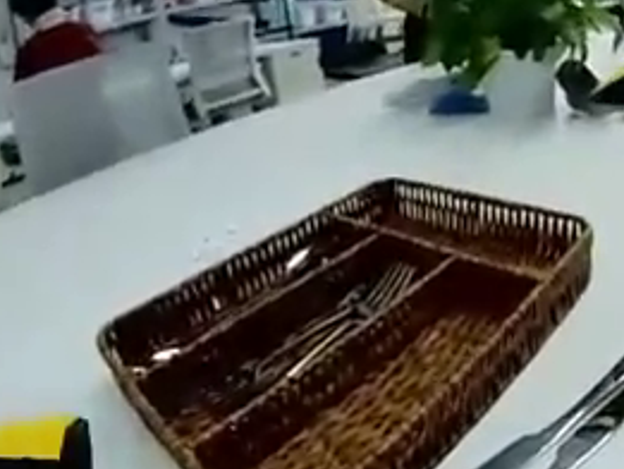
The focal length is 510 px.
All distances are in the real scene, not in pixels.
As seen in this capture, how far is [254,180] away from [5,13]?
4963 mm

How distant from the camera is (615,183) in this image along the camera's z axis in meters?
0.538

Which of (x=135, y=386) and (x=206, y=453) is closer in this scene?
(x=206, y=453)

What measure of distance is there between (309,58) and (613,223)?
287.3cm

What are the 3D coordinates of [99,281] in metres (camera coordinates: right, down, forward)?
(-0.264, 0.062, 0.586)

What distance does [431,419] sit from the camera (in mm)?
258

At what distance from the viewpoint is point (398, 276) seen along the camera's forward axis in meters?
0.430

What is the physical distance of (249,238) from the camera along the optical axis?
0.610m

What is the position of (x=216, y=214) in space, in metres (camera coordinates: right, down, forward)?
(-0.136, -0.027, 0.708)

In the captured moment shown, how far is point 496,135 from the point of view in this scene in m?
0.775

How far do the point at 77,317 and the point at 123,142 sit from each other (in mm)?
779

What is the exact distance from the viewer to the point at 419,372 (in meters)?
0.341

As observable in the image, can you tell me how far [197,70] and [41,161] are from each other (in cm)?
202.8

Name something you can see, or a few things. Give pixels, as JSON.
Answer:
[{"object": "brown woven wicker tray", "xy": [211, 417]}]

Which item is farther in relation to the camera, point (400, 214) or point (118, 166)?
point (118, 166)

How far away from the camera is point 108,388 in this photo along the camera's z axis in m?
0.398

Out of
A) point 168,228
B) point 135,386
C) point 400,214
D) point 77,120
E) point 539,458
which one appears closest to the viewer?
point 539,458

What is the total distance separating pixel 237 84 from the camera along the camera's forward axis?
3095 mm
